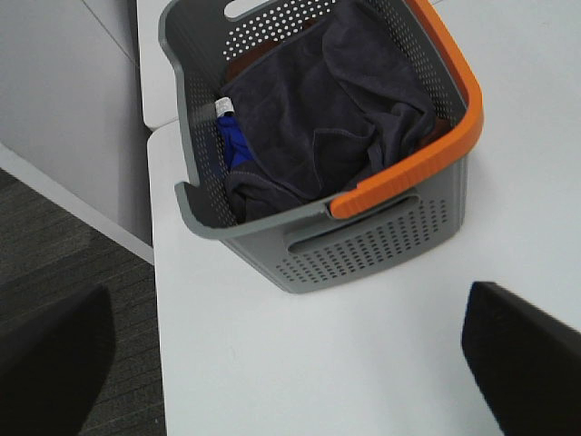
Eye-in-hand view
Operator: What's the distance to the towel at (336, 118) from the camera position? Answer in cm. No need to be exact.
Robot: 57
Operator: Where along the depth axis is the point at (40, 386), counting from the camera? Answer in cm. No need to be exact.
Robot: 9
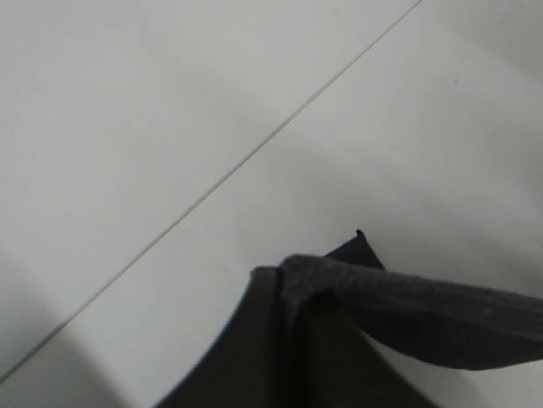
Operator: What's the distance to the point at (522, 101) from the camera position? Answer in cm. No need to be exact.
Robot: 48
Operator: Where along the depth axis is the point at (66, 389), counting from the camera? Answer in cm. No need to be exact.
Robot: 47
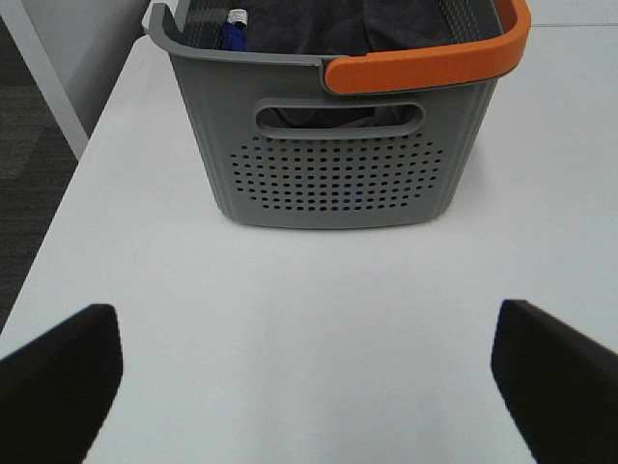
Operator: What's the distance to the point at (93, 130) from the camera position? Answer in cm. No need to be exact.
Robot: 61
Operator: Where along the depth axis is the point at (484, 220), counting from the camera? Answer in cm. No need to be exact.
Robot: 46
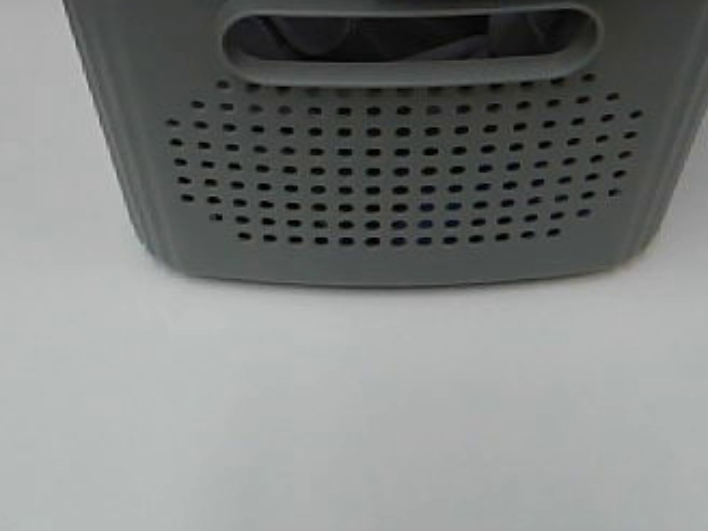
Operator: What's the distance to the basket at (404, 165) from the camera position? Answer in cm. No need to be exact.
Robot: 38
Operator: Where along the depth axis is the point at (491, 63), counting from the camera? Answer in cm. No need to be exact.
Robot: 35
